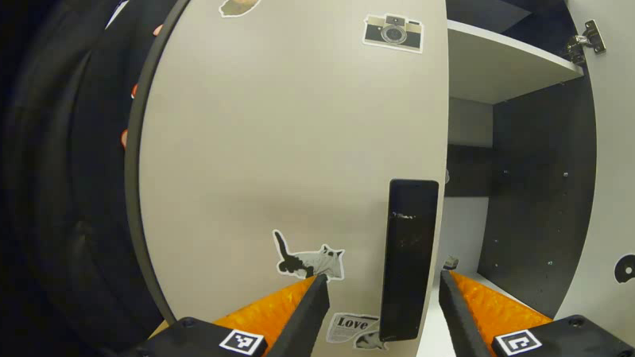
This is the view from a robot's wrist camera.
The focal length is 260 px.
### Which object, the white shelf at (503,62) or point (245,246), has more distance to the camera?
white shelf at (503,62)

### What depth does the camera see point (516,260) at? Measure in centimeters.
34.5

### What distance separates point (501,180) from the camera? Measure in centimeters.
42.1

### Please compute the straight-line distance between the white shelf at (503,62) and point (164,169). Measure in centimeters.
40.6

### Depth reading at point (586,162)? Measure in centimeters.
18.6

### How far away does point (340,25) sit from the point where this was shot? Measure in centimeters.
17.1

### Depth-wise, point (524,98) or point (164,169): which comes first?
point (164,169)

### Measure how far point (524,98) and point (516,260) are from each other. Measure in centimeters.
35.3

